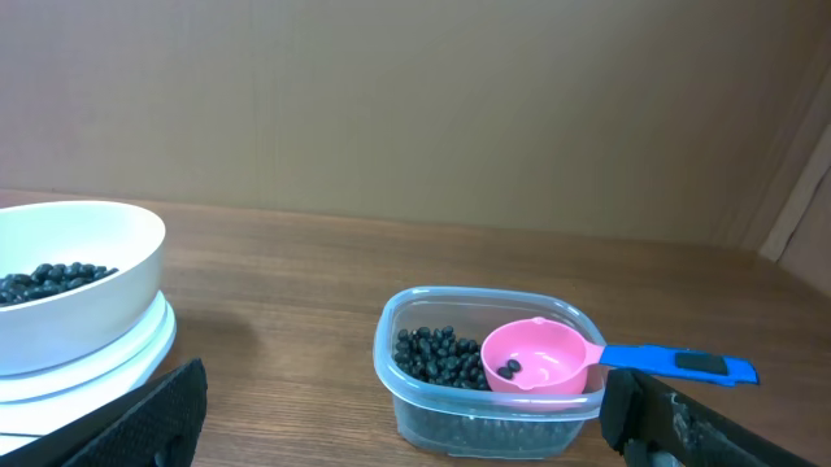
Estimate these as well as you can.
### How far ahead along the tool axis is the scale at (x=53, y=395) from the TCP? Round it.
13 centimeters.

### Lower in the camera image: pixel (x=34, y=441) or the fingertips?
Pixel (x=34, y=441).

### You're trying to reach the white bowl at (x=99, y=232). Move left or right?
Left.

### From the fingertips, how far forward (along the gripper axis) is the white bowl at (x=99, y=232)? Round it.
26 centimeters.

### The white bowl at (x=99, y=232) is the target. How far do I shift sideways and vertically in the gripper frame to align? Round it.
28 centimeters left / 8 centimeters down.

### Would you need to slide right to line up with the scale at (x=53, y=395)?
Nope.

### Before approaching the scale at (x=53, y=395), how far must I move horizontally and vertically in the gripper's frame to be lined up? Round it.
23 centimeters left / 14 centimeters down.

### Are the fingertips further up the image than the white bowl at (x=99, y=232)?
Nope.

